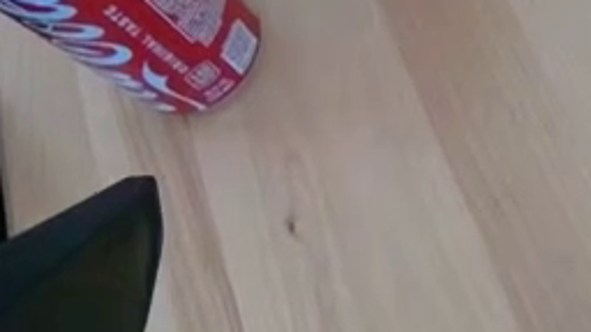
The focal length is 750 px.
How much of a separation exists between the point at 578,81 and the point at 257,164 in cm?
12.8

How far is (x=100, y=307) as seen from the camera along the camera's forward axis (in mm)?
87

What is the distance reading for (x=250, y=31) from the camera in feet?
0.997

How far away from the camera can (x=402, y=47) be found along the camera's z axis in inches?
11.71

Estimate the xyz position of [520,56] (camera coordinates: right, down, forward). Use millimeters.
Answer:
(86, -42, 278)

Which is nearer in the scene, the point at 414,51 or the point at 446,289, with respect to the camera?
the point at 446,289

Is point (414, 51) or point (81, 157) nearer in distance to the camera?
point (414, 51)

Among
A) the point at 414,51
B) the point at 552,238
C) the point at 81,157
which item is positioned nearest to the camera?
the point at 552,238

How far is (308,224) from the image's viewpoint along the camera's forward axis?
0.957ft

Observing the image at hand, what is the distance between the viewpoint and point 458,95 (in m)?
0.283

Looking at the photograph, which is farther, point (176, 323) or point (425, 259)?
point (176, 323)

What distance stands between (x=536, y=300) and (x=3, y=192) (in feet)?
0.776

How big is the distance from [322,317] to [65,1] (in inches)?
5.52

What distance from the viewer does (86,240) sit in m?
0.084

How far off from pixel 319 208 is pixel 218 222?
4.3cm

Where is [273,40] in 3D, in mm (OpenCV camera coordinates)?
(-9, -54, 321)

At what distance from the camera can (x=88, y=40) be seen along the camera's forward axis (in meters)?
0.251

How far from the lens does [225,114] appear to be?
0.319 m

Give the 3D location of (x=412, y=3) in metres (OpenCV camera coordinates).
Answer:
(0.048, -0.066, 0.301)

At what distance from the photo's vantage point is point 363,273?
27.9cm

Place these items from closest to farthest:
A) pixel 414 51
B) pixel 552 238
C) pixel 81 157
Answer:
1. pixel 552 238
2. pixel 414 51
3. pixel 81 157

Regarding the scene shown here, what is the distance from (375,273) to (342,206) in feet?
0.093
